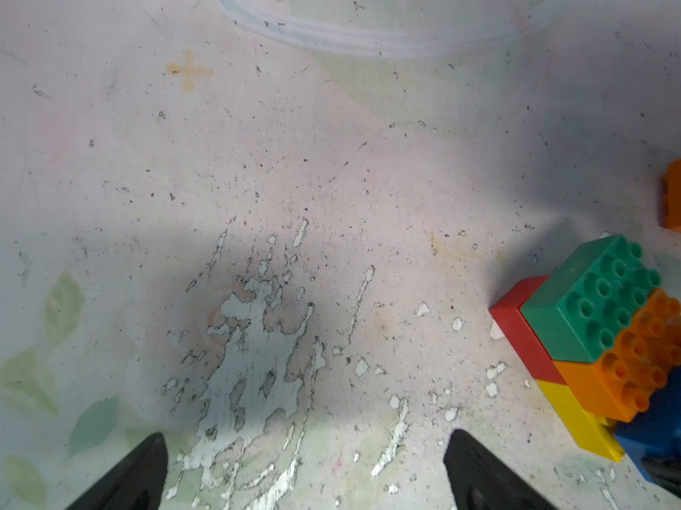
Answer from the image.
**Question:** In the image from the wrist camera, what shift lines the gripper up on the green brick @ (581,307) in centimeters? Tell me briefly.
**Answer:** Needs 13.0 cm right and 1.3 cm up to point at the green brick @ (581,307).

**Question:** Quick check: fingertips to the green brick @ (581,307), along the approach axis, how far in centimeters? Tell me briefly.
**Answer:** 5.2 cm from the fingertips.

